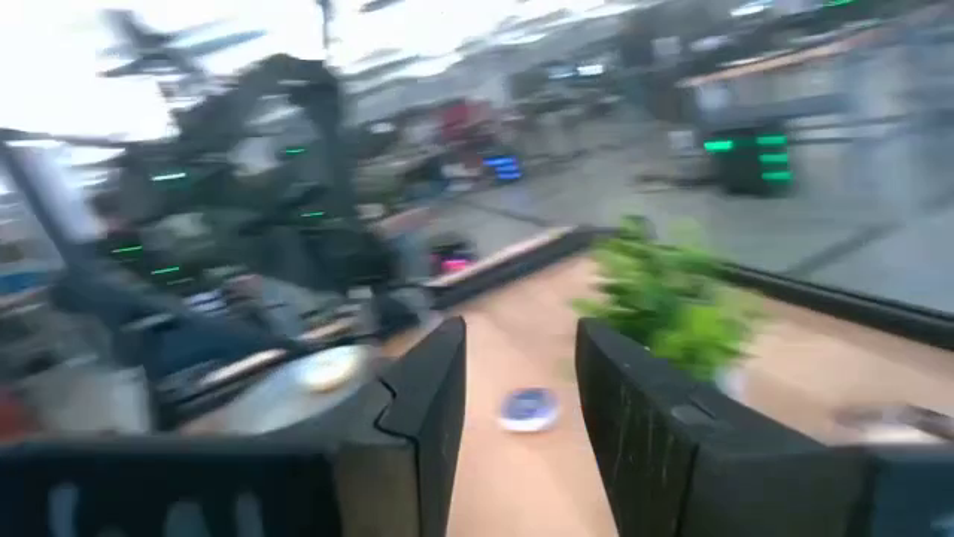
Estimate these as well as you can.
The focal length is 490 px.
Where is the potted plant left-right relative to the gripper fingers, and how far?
Right: 95mm.

